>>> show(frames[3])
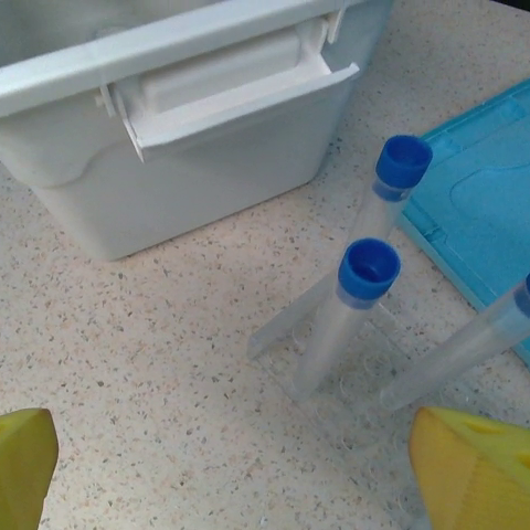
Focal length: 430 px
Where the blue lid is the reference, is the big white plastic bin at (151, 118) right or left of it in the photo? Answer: Left
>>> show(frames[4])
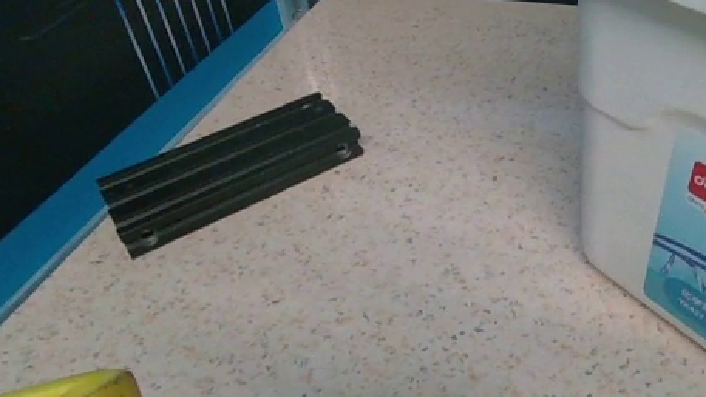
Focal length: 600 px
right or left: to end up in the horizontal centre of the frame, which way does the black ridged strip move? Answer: Right
